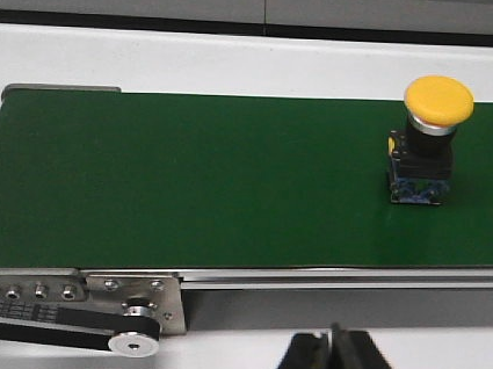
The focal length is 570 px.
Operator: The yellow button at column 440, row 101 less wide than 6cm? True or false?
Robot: true
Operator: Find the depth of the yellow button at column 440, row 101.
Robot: 31.0cm or so.
